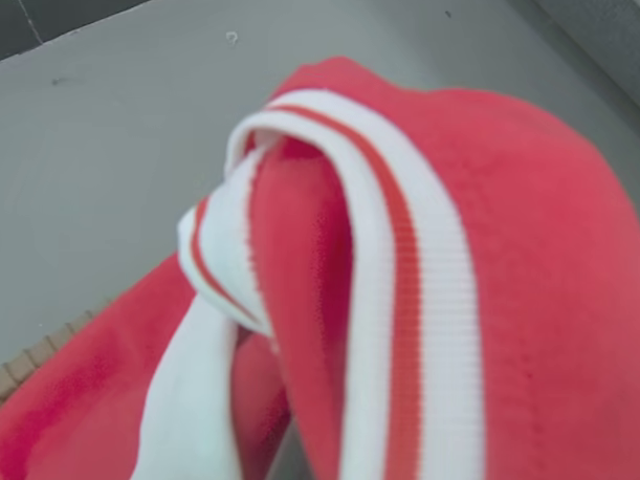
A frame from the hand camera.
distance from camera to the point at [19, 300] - 30.5 centimeters.
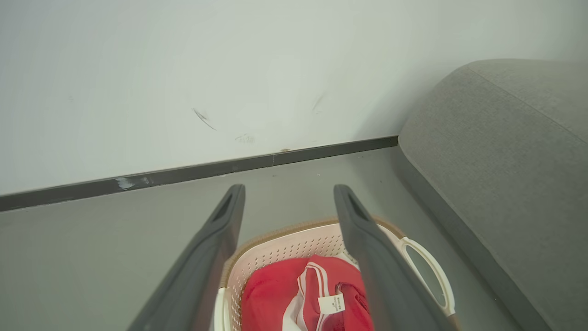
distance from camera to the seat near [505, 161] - 34.7 centimeters.
